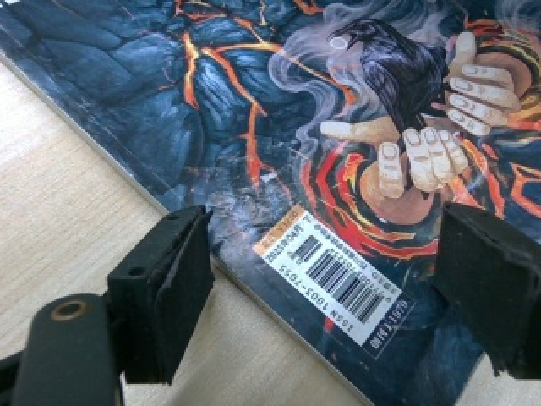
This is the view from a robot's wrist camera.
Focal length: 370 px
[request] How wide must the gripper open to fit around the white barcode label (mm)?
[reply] About 17 mm
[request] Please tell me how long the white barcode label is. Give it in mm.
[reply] About 40 mm
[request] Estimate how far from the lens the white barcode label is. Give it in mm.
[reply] About 93 mm
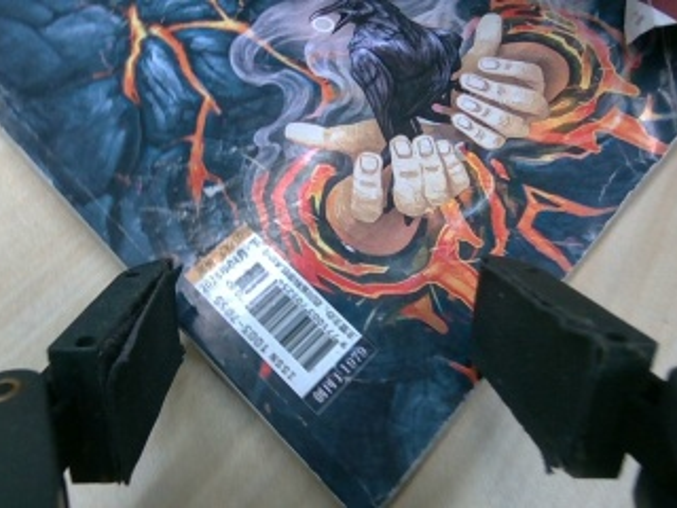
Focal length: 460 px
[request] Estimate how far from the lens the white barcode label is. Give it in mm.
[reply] About 95 mm
